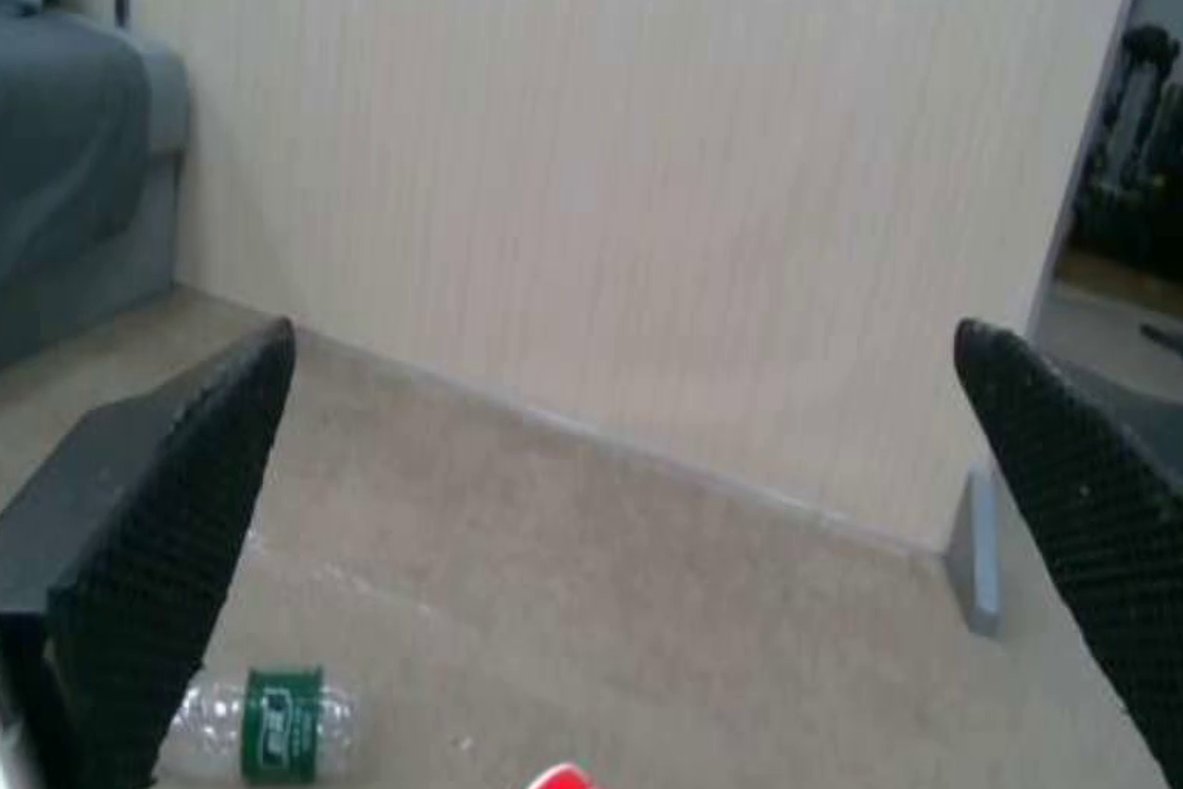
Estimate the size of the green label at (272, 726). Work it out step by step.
True span ≈ 5.2 cm
Opposite edges: (242, 726), (316, 726)
Apparent span = 316 - 242 = 74 px
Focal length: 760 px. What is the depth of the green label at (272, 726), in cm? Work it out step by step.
Distance from the camera = focal length · true span / apparent span = 760 · 5.2 / 74 = 53.4 cm
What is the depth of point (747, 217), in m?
1.047
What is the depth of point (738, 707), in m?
0.744
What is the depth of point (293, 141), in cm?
116.2
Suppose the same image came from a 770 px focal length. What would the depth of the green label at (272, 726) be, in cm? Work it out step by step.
Distance from the camera = focal length · true span / apparent span = 770 · 5.2 / 74 = 54.1 cm
